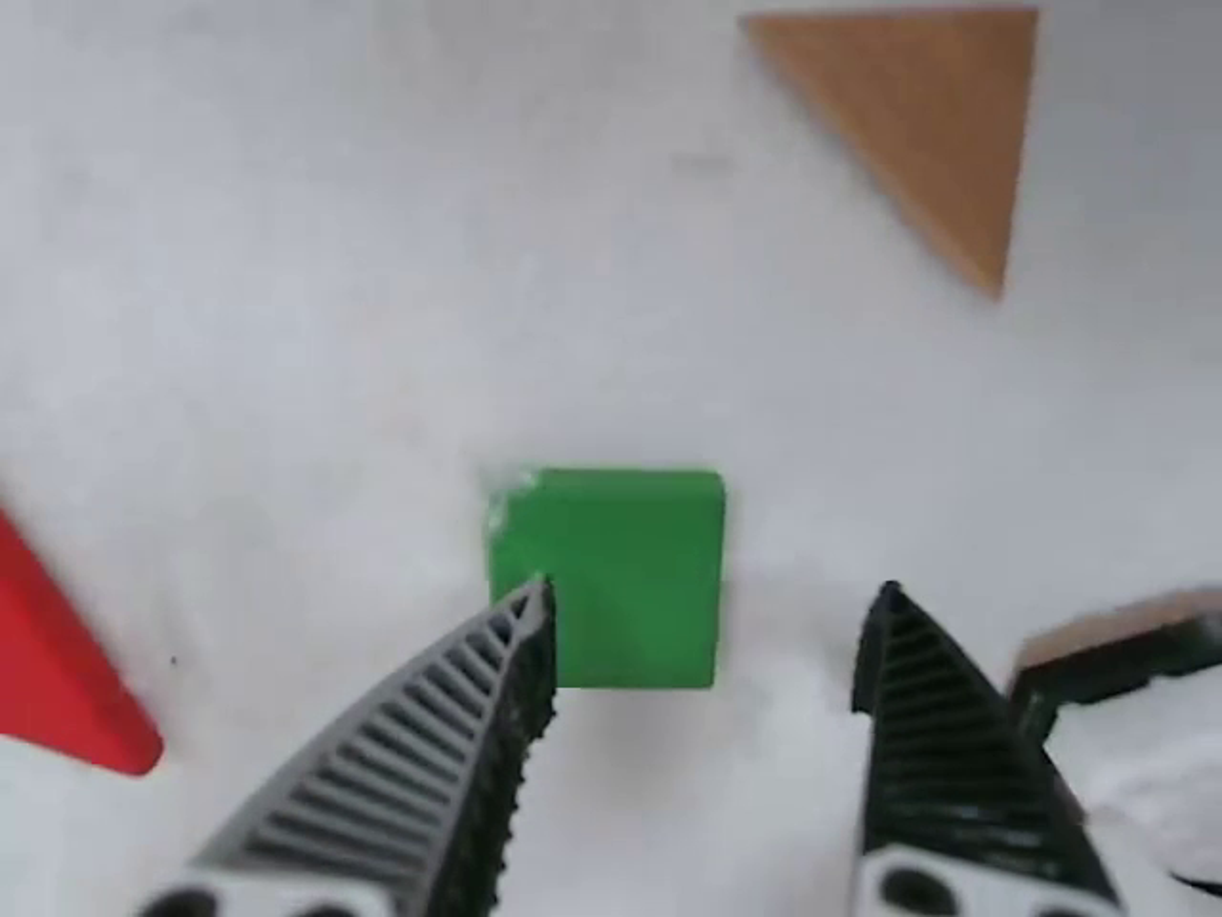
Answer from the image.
How much jaw opening does the green square at (611,574) require? Answer: 37 mm
What's the camera depth reading for the green square at (611,574)? Answer: 135 mm
